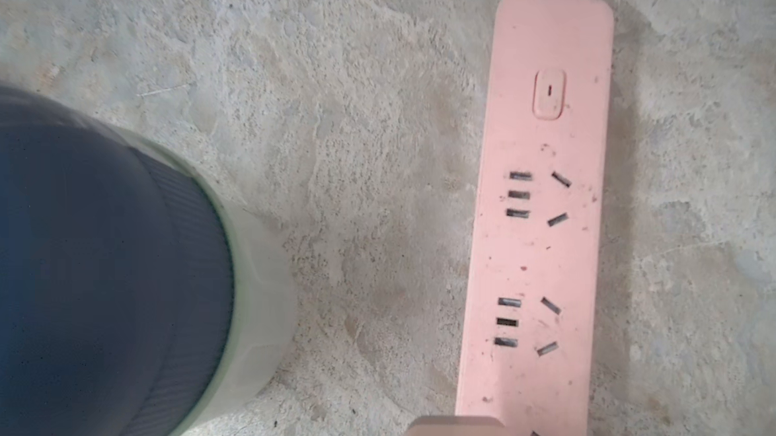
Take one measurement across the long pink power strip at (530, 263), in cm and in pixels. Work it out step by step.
True size ≈ 4.8 cm
Edge pixels: (470, 260), (597, 268)
Size in the image = √((597 - 470)² + (268 - 260)²) = 127 px
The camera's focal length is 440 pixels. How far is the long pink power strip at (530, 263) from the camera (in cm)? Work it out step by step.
Distance = focal length · true size / size in the image = 440 · 4.8 / 127 = 16.6 cm
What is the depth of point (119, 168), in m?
0.098
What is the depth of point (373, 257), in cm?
19.0
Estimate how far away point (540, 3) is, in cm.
18.3
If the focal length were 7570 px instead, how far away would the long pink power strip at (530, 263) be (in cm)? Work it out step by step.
Distance = focal length · true size / size in the image = 7570 · 4.8 / 127 = 286.1 cm
